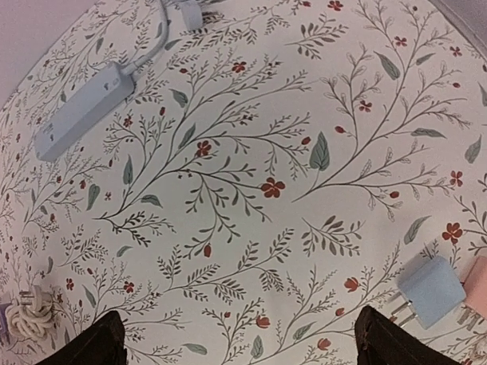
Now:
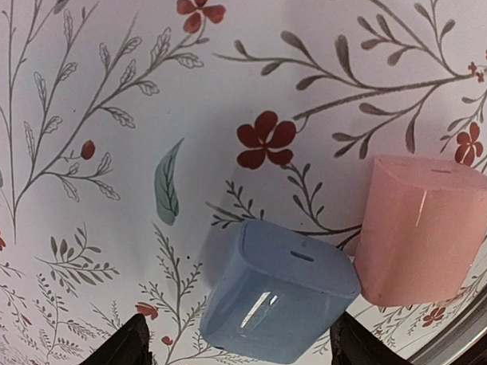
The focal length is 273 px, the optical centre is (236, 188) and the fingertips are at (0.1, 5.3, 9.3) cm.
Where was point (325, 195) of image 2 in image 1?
[459, 263]
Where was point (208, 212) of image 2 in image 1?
[422, 246]
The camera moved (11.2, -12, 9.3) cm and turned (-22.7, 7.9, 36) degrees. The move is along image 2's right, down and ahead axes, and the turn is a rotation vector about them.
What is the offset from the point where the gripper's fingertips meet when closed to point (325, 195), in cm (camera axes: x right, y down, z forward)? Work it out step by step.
Match in image 1: (459, 263)
Lens distortion: too large to triangulate
Depth by eye ~ 8.8 cm
Right of the camera ~ 3.0 cm
Down from the camera ~ 0.3 cm
From the fingertips = (right, down, depth) - fingertips = (3.0, 0.3, 8.8) - (0.1, 5.3, 9.3) = (2.9, -5.0, -0.5) cm
Between the fingers? no
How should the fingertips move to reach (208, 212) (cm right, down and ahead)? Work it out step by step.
Match in image 1: (422, 246)
Lens distortion: too large to triangulate
Depth by eye ~ 9.4 cm
Right of the camera = (x - centre x) * depth / focal length = (208 - 236) * 9.4 / 273 = -1.0 cm
Down from the camera = (y - centre y) * depth / focal length = (212 - 188) * 9.4 / 273 = 0.8 cm
From the fingertips = (right, down, depth) - fingertips = (-1.0, 0.8, 9.4) - (0.1, 5.3, 9.3) = (-1.1, -4.5, 0.1) cm
Between the fingers? no
